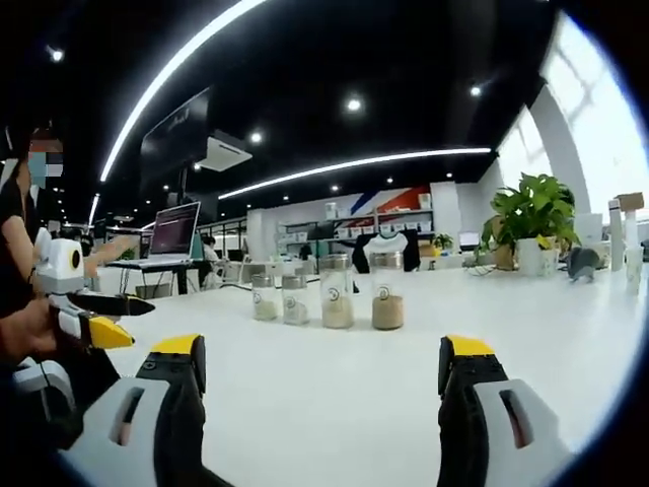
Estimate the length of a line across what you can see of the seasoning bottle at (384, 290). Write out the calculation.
Physical size ≈ 4.2 cm
Edges: (373, 290), (401, 290)
Apparent size = 401 − 373 = 28 px
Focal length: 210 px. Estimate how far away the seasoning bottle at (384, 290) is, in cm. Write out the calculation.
Distance = focal length × physical size ÷ apparent size = 210 × 4.2 ÷ 28 = 31.5 cm
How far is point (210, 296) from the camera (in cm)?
61.3
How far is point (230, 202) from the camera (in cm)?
563.6
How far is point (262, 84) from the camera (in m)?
1.976
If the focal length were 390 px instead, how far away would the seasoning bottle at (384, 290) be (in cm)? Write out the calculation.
Distance = focal length × physical size ÷ apparent size = 390 × 4.2 ÷ 28 = 58.5 cm
